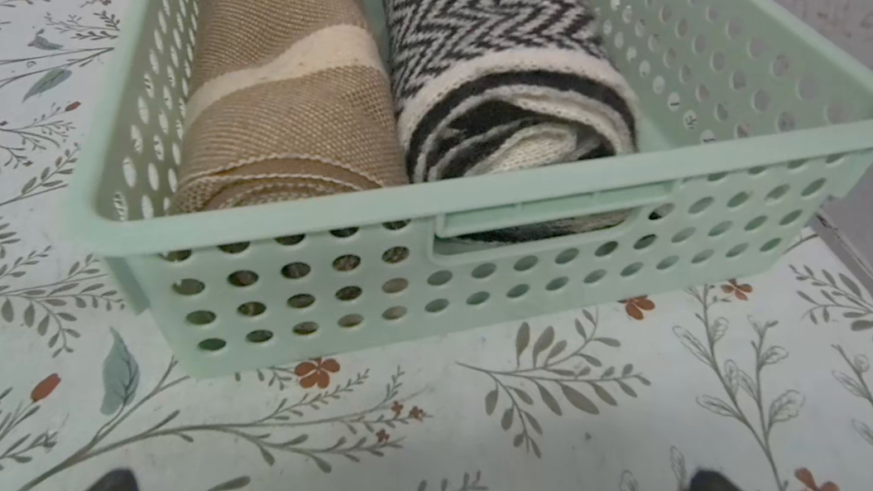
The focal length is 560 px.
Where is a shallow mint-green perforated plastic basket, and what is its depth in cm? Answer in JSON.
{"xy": [292, 280], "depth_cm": 16.4}
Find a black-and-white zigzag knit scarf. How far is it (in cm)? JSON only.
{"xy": [513, 93], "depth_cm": 18.5}
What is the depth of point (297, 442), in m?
0.18
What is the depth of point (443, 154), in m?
0.20
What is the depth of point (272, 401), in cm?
19.1
